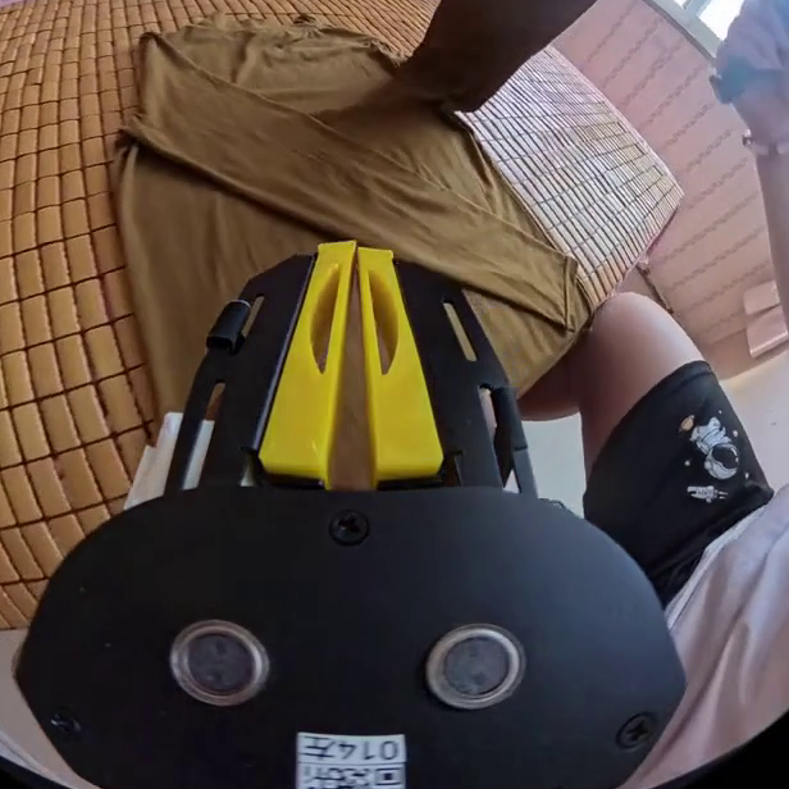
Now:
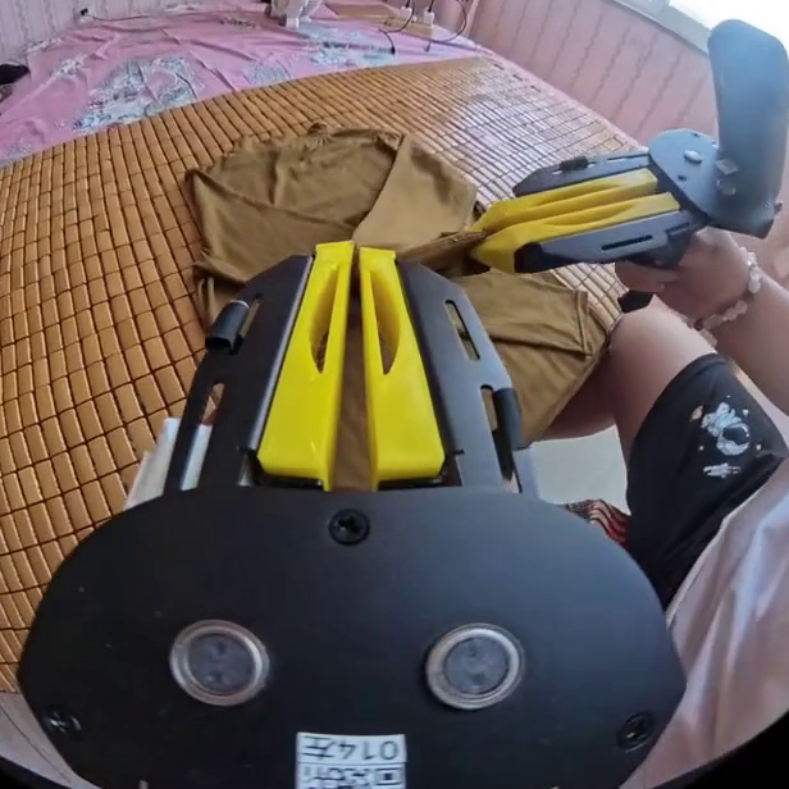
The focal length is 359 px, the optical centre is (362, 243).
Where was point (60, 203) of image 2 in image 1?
[0, 55]
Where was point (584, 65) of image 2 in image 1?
[602, 49]
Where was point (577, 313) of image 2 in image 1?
[563, 280]
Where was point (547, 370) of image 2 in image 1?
[524, 338]
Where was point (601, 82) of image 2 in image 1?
[615, 69]
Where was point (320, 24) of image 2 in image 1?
out of view
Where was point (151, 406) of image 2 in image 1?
[27, 291]
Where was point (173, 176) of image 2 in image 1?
[128, 39]
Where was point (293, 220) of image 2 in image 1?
[253, 104]
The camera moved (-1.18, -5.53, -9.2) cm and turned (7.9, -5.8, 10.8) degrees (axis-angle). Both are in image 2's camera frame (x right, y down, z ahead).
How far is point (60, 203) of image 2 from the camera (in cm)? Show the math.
Same point in image 1: (0, 55)
Lens distortion: too large to triangulate
Depth by eye ≈ 49.0 cm
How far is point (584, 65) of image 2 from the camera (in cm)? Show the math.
Same point in image 1: (602, 49)
Lens distortion: too large to triangulate
Depth by eye ≈ 146.1 cm
